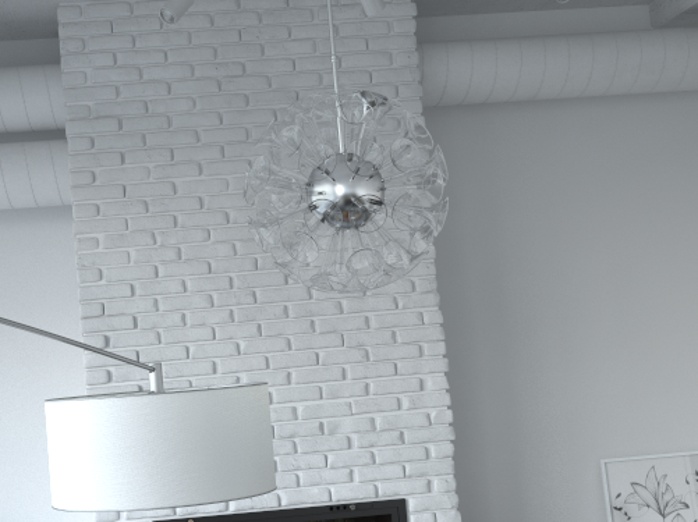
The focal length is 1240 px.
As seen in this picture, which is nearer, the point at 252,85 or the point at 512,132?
the point at 252,85

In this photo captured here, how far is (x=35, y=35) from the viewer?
238 inches

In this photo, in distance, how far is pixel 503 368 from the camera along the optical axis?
642 centimetres

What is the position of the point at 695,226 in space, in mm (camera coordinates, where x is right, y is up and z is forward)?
(1792, 177, 6684)

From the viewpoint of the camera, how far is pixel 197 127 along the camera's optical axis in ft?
18.5

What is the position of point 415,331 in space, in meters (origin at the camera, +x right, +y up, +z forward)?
(0.30, -0.33, 5.74)

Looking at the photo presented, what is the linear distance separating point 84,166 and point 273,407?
4.56 feet

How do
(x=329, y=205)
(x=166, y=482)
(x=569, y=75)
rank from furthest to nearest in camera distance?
(x=569, y=75)
(x=329, y=205)
(x=166, y=482)

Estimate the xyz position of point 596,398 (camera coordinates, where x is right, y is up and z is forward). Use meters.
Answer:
(1.26, -0.71, 6.50)

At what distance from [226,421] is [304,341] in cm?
345

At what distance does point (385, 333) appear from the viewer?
5711 millimetres

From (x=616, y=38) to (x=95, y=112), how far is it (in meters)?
2.55

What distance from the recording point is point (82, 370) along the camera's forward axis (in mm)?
6010

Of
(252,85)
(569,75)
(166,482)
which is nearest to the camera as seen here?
(166,482)

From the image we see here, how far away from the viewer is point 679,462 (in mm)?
6513

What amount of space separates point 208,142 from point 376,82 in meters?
0.84

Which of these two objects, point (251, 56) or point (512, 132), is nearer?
point (251, 56)

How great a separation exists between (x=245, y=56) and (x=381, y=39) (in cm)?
64

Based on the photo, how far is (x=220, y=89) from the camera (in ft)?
18.7

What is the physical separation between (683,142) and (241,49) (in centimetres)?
247

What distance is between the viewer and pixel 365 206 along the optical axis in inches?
125

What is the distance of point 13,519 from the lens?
231 inches

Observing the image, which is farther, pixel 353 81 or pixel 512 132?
pixel 512 132
